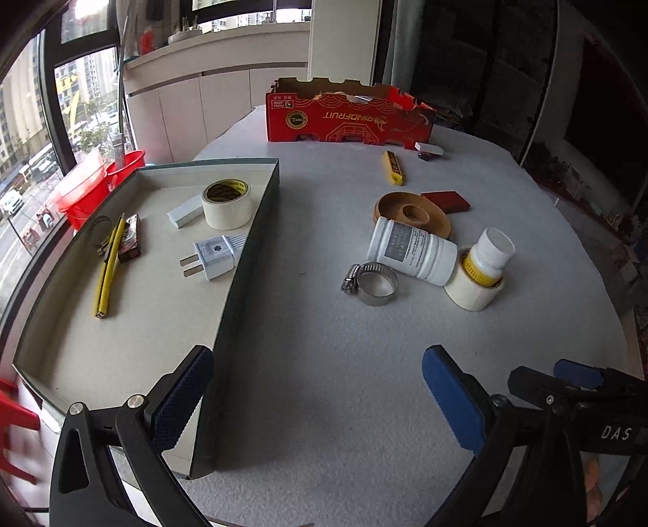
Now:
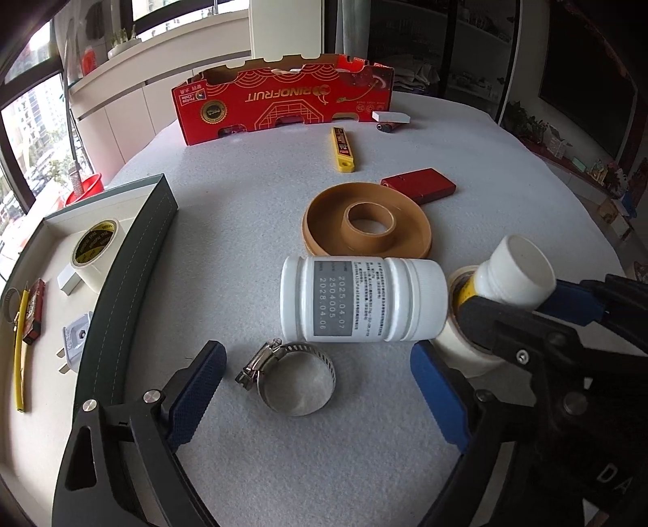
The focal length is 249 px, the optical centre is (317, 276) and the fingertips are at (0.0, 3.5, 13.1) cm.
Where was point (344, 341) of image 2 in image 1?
[398, 269]
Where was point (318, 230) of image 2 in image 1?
[384, 214]
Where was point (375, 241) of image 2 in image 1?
[417, 226]
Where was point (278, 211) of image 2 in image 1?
[352, 201]
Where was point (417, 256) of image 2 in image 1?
[442, 237]
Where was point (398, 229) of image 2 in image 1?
[430, 223]
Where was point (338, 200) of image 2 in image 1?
[396, 200]
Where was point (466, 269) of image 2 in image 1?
[467, 246]
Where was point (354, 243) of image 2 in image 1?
[407, 223]
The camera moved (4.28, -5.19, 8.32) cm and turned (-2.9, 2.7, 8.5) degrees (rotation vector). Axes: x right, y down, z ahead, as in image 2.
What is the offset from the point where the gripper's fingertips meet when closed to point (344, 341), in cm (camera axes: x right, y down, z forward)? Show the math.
In image 1: (398, 269)
Lens distortion: small
Without the rotation = (398, 269) rotated by (2.9, -2.7, -8.5) degrees = (383, 246)
Parallax in y = 246 - 341 = -95 px
Pixels from centre = 246 - 276 = -30 px
Depth = (focal length · move down - pixels from centre · move ahead) / parallax = (249 · (-5.19) - (-30) · 8.32) / (-95) = (-1292.31 - (-249.6)) / (-95) = -1042.71 / (-95) = 11.0 cm
Right of the camera = (x - centre x) · depth / focal length = (344 - 317) · 11.0 / 249 = 1.2 cm
Down from the camera = (y - centre y) · depth / focal length = (341 - 276) · 11.0 / 249 = 2.9 cm
Offset = (right, down, depth) - fingertips = (1.2, 2.9, 11.0) - (0.0, 3.5, 13.1) = (1.2, -0.6, -2.1) cm
Between the fingers? maybe
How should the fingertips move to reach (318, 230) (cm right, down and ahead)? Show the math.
In image 1: (384, 214)
Lens distortion: too large to triangulate
Depth by eye ≈ 15.0 cm
Right of the camera = (x - centre x) · depth / focal length = (318 - 317) · 15.0 / 249 = 0.1 cm
Down from the camera = (y - centre y) · depth / focal length = (230 - 276) · 15.0 / 249 = -2.8 cm
Offset = (right, down, depth) - fingertips = (0.1, -2.8, 15.0) - (0.0, 3.5, 13.1) = (0.1, -6.3, 1.9) cm
Between the fingers? no
